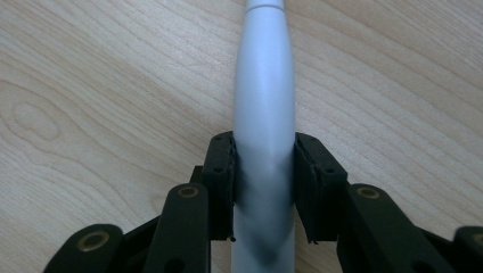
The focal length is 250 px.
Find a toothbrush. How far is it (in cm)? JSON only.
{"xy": [263, 130], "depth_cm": 8.4}
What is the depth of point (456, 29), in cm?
11.0
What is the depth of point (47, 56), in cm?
11.6
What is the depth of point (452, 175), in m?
0.110
